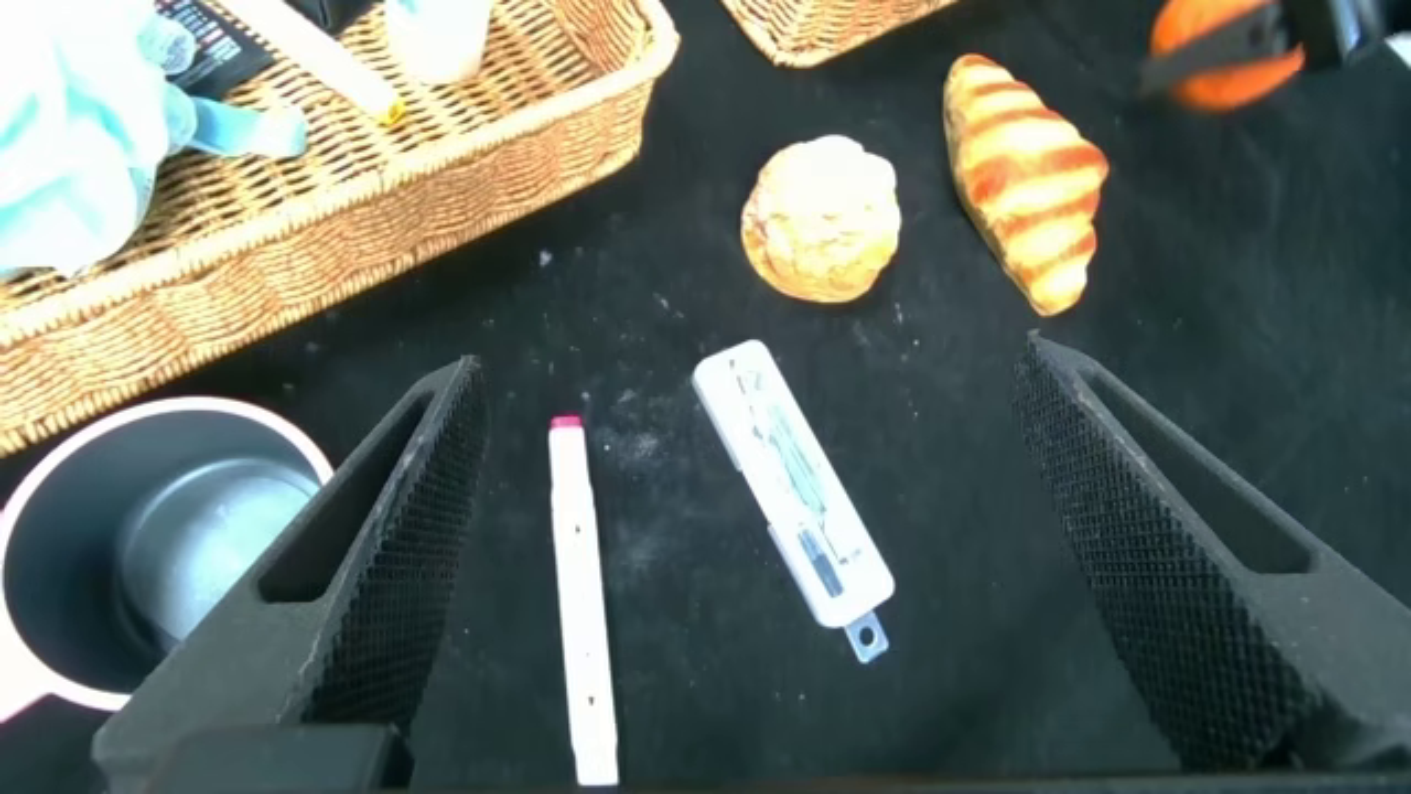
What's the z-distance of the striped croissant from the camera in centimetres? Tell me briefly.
Looks like 36 centimetres.
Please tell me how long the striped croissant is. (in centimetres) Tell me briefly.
Roughly 14 centimetres.
